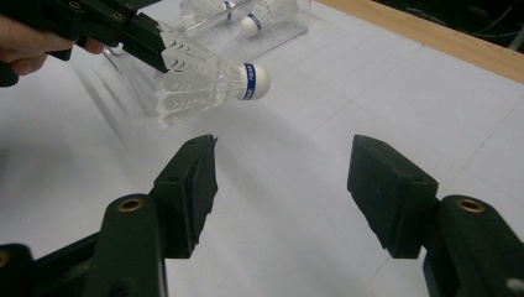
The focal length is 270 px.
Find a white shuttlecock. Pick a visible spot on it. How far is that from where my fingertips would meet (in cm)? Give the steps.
Where the fingertips would meet: pixel (282, 164), depth ≈ 11.2 cm
White shuttlecock: pixel (203, 82), depth ≈ 16.3 cm
Ahead = object depth − fingertip depth = 16.3 − 11.2 = 5.1 cm
Right of the fingertips ≈ -4.4 cm
Down from the fingertips ≈ -4.7 cm
Distance = √(ahead² + right² + down²) = √(5.1² + (-4.4)² + (-4.7)²) = 8.2 cm
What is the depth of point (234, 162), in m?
0.249
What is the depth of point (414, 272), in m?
0.184
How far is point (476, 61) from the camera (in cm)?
32.5
